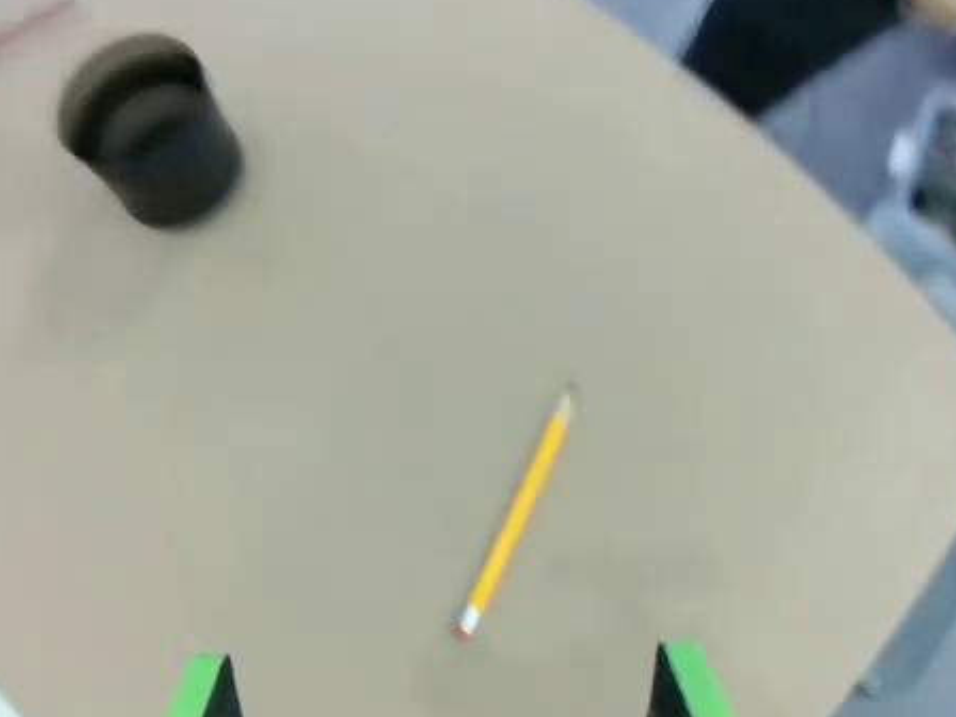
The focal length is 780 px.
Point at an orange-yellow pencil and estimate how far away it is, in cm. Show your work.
Location: (515, 517)
Edge pixels: (463, 637), (571, 398)
Span in pixels = √((571 - 463)² + (637 - 398)²) = 262 px
Actual span ≈ 14.9 cm
Distance = focal length · actual span / span in pixels = 780 · 14.9 / 262 = 44.4 cm
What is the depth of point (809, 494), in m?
0.439
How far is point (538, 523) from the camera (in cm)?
43.5
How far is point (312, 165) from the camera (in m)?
0.451
